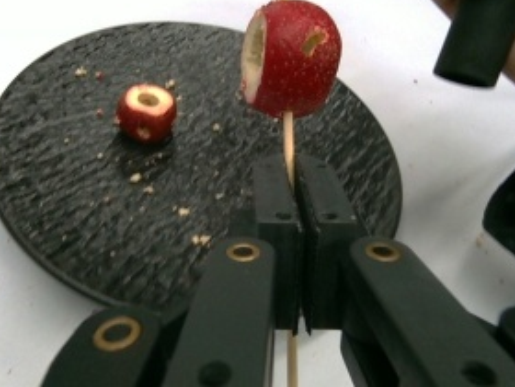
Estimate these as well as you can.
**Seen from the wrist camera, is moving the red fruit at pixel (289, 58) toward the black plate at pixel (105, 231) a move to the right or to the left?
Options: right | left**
left

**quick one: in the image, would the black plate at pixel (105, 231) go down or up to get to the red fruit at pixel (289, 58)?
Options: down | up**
up

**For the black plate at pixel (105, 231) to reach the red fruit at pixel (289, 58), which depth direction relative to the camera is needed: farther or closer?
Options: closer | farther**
closer

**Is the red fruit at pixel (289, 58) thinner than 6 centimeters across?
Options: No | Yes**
Yes

